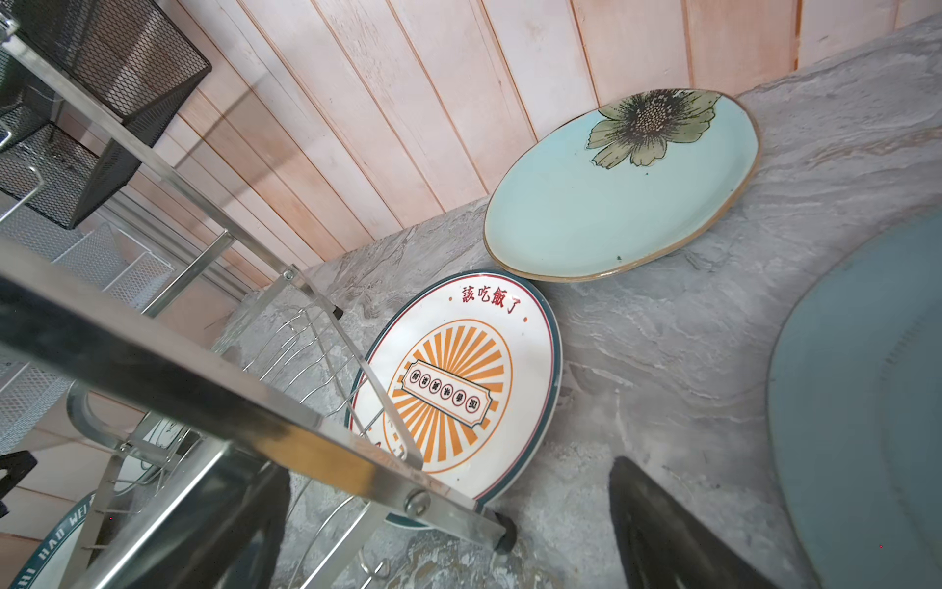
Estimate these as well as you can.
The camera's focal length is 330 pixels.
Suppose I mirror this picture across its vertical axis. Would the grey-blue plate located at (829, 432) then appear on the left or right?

left

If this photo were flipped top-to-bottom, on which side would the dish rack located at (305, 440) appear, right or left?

left

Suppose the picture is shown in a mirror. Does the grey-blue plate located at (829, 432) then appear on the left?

yes

